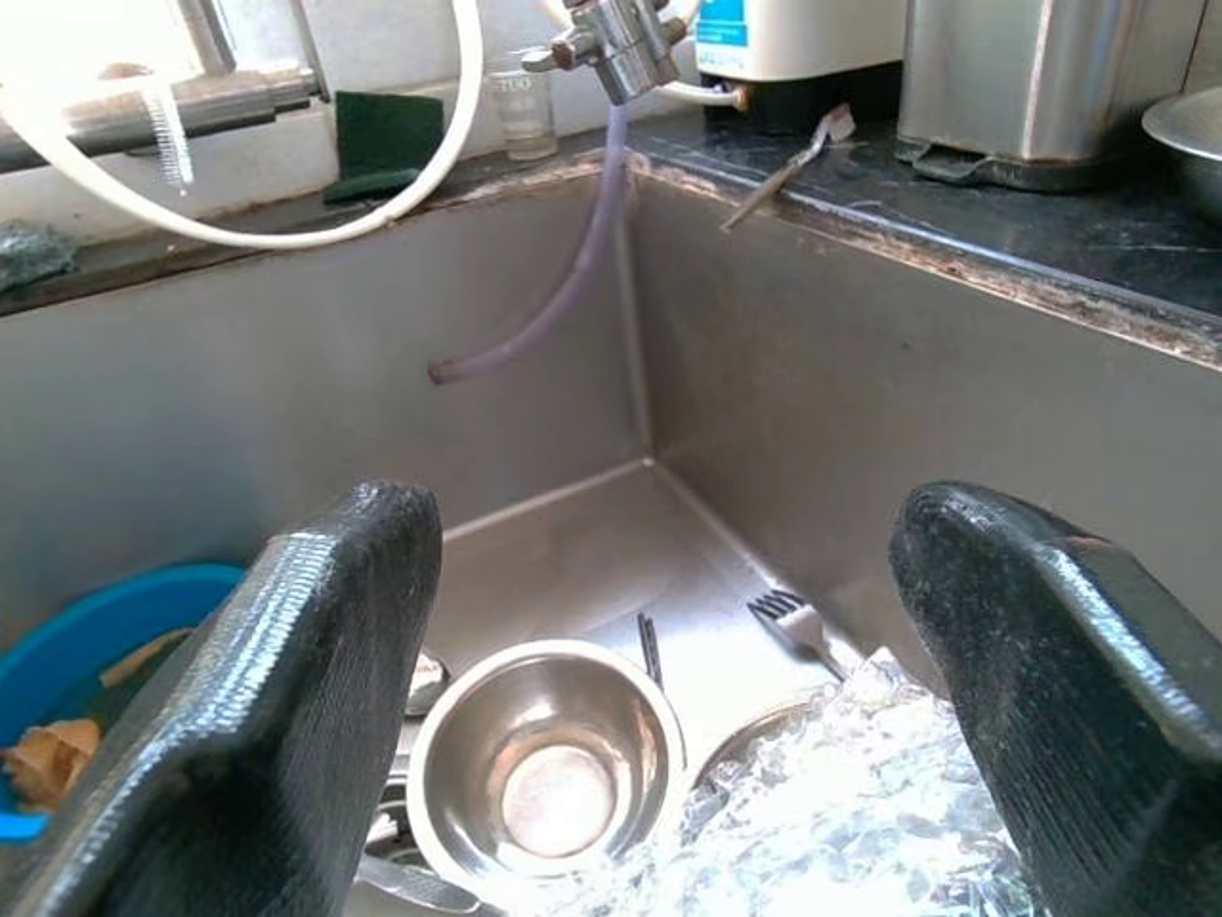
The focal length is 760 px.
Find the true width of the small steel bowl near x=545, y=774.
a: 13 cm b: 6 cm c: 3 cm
a: 13 cm
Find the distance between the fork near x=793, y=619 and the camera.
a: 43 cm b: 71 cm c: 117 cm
a: 43 cm
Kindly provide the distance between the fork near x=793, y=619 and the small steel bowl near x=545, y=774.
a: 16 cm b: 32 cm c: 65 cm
a: 16 cm
